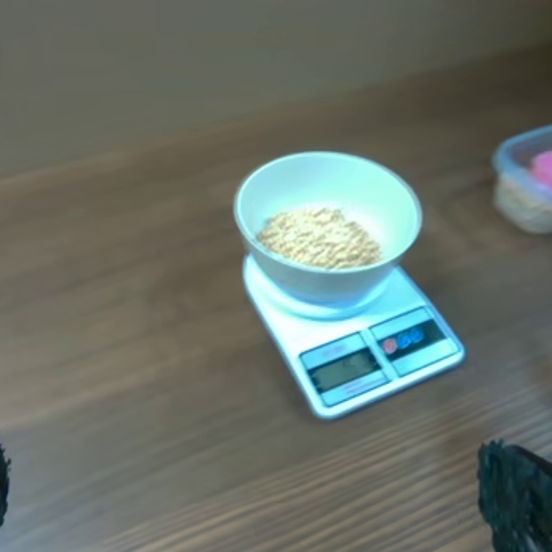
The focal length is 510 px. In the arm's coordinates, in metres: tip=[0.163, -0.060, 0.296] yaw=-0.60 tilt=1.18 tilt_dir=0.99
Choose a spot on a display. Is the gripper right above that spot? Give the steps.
Display: pixel (334, 375)
Where the gripper would land: below the image
Gap right in the image ≈ 0.057 m
Gap up in the image ≈ 0.199 m
Image right, in the arm's axes = (cos(yaw), sin(yaw)) = (cos(-0.60), sin(-0.60)) = (0.825, -0.565)
Image up, in the arm's axes = (-sin(yaw), cos(yaw)) = (0.565, 0.825)
Move = gap right × image right + gap up × image up = 0.057 × (0.825, -0.565) + 0.199 × (0.565, 0.825) = (0.159, 0.132) m
Goal = tip + move = (0.163, -0.060) + (0.159, 0.132) = (0.322, 0.072) m
Length of the move = √(0.159² + 0.132²) = 0.207 m
Lined up (within 0.02 m)? 0.207 ≥ 0.02, so no
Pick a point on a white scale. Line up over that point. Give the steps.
White scale: pixel (368, 346)
Where the gripper would land: below the image
Gap right in the image ≈ 0.091 m
Gap up in the image ≈ 0.227 m
Image right, in the arm's axes = (cos(yaw), sin(yaw)) = (cos(-0.60), sin(-0.60)) = (0.825, -0.565)
Image up, in the arm's axes = (-sin(yaw), cos(yaw)) = (0.565, 0.825)
Move = gap right × image right + gap up × image up = 0.091 × (0.825, -0.565) + 0.227 × (0.565, 0.825) = (0.203, 0.136) m
Goal = tip + move = (0.163, -0.060) + (0.203, 0.136) = (0.366, 0.076) m
Length of the move = √(0.203² + 0.136²) = 0.244 m
Lined up before moving (within 0.02 m)? 0.244 ≥ 0.02, so no
